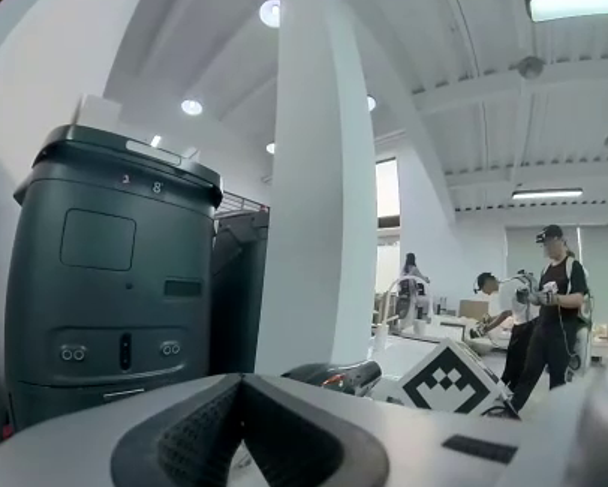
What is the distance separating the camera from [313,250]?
545 mm

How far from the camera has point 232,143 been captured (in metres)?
4.93

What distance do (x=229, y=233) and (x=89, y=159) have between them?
25.47 inches

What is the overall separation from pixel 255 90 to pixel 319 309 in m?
4.33

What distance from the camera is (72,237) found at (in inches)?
11.93

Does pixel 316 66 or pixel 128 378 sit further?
pixel 316 66

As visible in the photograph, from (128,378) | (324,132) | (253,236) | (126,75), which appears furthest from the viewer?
(126,75)

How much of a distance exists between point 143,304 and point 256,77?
13.830 ft

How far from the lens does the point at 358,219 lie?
568 mm

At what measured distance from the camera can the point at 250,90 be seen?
3.62 metres

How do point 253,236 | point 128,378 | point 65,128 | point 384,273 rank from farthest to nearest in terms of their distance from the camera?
1. point 384,273
2. point 253,236
3. point 128,378
4. point 65,128

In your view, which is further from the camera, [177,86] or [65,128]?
[177,86]

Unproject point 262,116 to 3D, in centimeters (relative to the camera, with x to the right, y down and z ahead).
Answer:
(-71.3, -255.7, 421.3)

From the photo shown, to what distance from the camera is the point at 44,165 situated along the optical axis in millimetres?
272

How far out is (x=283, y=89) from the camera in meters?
0.74

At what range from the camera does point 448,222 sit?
4.42 metres

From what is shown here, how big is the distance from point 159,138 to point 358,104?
4.64m

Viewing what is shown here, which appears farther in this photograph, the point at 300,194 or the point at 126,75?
the point at 126,75

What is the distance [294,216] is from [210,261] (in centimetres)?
27.7

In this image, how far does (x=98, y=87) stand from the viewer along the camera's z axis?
1398 millimetres

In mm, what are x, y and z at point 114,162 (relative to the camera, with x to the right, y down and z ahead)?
(-404, -194, 377)

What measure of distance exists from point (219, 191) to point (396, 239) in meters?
5.14

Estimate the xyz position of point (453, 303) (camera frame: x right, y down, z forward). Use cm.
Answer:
(296.0, 108.8, 419.8)
